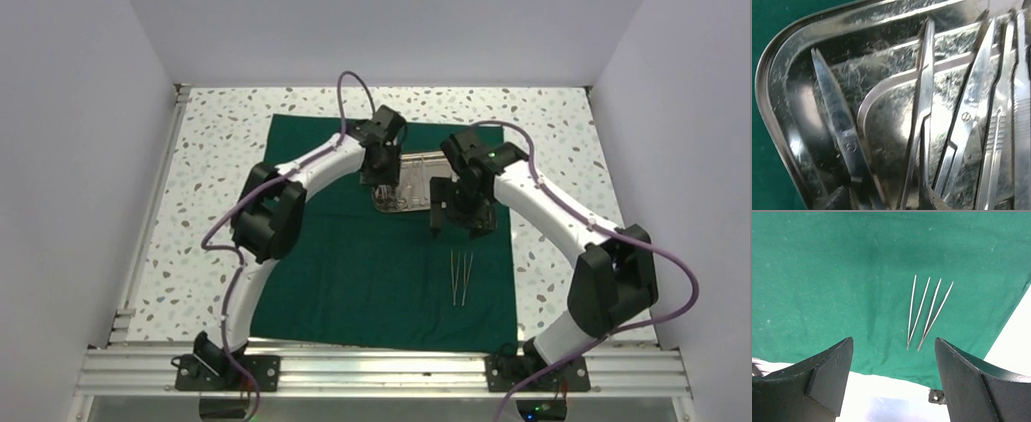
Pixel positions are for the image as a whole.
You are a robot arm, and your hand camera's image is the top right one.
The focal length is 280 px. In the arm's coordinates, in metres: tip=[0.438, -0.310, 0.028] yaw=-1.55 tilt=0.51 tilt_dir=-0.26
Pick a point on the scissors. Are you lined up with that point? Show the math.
Scissors: pixel (854, 152)
Spot straight below the gripper: (883, 185)
Gap right in the picture ≈ -0.015 m
Gap up in the picture ≈ 0.021 m
Picture right, in the arm's axes = (cos(yaw), sin(yaw)) = (cos(-1.55), sin(-1.55)) = (0.021, -1.000)
Picture up, in the arm's axes = (-sin(yaw), cos(yaw)) = (1.000, 0.021)
Move = gap right × picture right + gap up × picture up = -0.015 × (0.021, -1.000) + 0.021 × (1.000, 0.021) = (0.021, 0.015) m
Target = tip + move = (0.438, -0.310) + (0.021, 0.015) = (0.459, -0.295) m
Distance to move = √(0.021² + 0.015²) = 0.026 m
Lined up (within 0.02 m)? 0.026 ≥ 0.02, so no
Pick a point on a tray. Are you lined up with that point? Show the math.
Tray: pixel (767, 76)
Spot straight below the gripper: (883, 185)
Gap right in the picture ≈ -0.052 m
Gap up in the picture ≈ 0.059 m
Picture right, in the arm's axes = (cos(yaw), sin(yaw)) = (cos(-1.55), sin(-1.55)) = (0.021, -1.000)
Picture up, in the arm's axes = (-sin(yaw), cos(yaw)) = (1.000, 0.021)
Move = gap right × picture right + gap up × picture up = -0.052 × (0.021, -1.000) + 0.059 × (1.000, 0.021) = (0.058, 0.053) m
Target = tip + move = (0.438, -0.310) + (0.058, 0.053) = (0.496, -0.257) m
Distance to move = √(0.058² + 0.053²) = 0.079 m
Lined up (within 0.02 m)? 0.079 ≥ 0.02, so no
